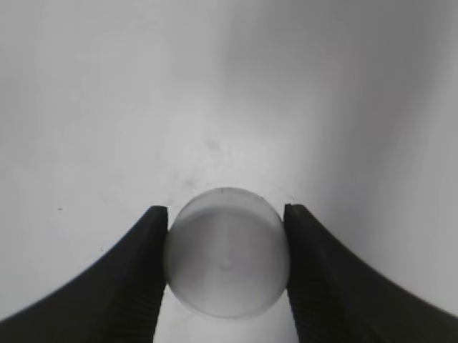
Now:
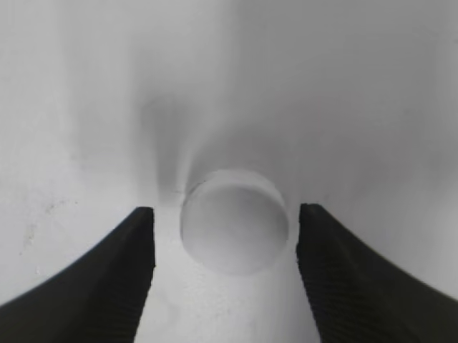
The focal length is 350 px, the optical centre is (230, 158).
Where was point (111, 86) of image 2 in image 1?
[258, 134]
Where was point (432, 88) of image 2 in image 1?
[441, 167]
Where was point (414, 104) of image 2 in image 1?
[429, 173]
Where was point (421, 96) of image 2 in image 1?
[434, 169]
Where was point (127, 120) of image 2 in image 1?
[262, 154]
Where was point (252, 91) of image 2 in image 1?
[339, 151]
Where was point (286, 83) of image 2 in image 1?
[360, 150]
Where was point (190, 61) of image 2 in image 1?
[308, 129]
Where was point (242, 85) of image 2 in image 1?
[334, 146]
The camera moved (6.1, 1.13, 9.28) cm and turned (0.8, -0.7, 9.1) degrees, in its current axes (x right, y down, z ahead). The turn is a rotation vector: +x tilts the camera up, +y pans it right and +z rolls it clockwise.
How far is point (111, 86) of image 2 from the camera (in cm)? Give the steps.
Same point in image 1: (258, 134)
Lens distortion: small
With the camera's turn undone = (258, 134) rotated by (-0.8, 0.7, -9.1) degrees = (258, 134)
Parallax in x = 258 − 111 = 147 px
Pixels from centre = 258 − 230 = 28 px
Depth = (focal length × move right − pixels from centre × move ahead) / parallax = (350 × 6.1 − 28 × 9.28) / 147 = (2135 − 259.84) / 147 = 1875.16 / 147 = 12.8 cm
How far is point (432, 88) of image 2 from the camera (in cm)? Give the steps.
Same point in image 1: (441, 167)
Lens distortion: small
With the camera's turn undone = (441, 167) rotated by (-0.8, 0.7, -9.1) degrees = (446, 138)
Parallax in y = 138 − 88 = 50 px
Pixels from centre = 138 − 158 = -20 px
Depth = (focal length × move down − pixels from centre × move ahead) / parallax = (350 × 1.13 − (-20) × 9.28) / 50 = (395.5 − (-185.6)) / 50 = 581.1 / 50 = 11.6 cm
